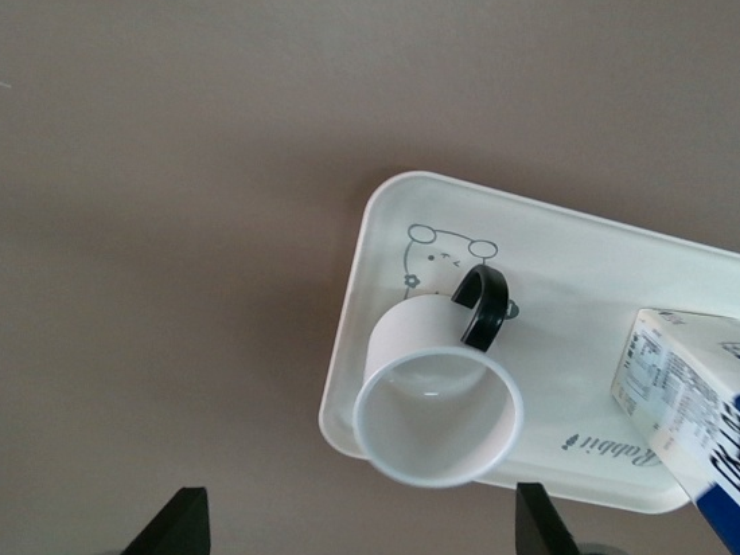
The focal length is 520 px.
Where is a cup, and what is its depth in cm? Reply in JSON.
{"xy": [437, 415], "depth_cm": 37.2}
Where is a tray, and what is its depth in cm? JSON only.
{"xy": [580, 273], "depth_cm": 35.2}
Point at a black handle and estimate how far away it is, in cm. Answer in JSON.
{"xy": [482, 286], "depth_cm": 29.4}
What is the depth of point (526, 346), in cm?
37.4
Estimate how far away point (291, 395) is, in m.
0.39
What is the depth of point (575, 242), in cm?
34.2
